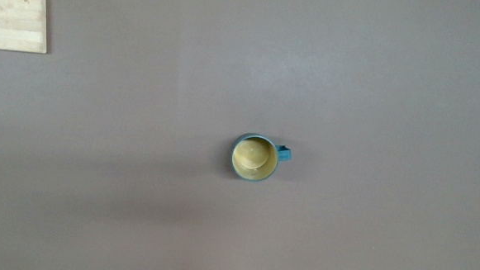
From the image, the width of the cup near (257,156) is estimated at 10 cm.
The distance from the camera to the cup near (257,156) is 64 cm.
